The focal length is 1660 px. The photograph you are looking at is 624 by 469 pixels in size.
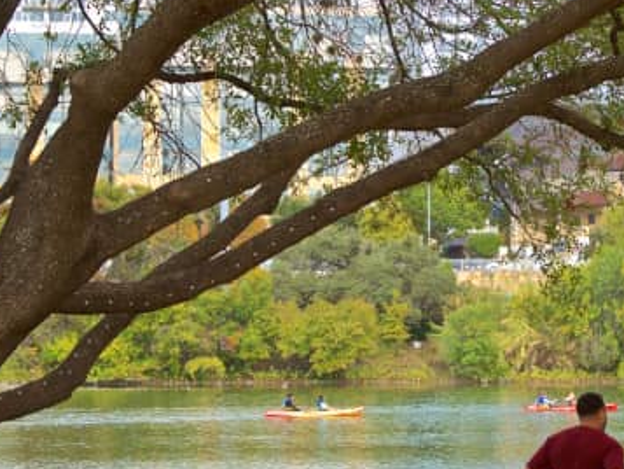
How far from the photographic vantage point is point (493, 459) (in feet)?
102

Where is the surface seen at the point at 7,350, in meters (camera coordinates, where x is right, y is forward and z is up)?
(-1.28, 6.93, -0.49)

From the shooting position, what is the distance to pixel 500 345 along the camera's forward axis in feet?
216

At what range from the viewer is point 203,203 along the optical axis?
23.0 ft

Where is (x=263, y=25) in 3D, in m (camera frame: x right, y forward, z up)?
(-0.32, 10.86, 1.37)

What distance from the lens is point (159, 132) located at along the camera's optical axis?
1104 cm

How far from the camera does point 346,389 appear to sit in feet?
215

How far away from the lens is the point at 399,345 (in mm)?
70353

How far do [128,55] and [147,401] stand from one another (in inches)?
1960

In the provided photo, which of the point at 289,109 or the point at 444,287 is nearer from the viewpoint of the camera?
the point at 289,109

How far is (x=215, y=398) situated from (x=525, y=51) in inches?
2064

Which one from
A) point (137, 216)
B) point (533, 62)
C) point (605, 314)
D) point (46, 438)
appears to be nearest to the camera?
point (137, 216)

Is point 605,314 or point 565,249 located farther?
point 605,314

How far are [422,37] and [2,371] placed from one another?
45.8 meters

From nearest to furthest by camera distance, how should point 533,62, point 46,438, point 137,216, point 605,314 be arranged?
point 137,216, point 533,62, point 46,438, point 605,314

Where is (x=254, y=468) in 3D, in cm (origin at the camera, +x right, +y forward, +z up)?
(-102, 2919, -413)

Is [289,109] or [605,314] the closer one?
[289,109]

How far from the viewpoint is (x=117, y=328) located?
8.36m

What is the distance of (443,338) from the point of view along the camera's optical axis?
225ft

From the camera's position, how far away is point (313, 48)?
11.5 m

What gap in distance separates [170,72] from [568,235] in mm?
3100

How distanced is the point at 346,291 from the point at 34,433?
101ft

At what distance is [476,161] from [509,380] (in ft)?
184
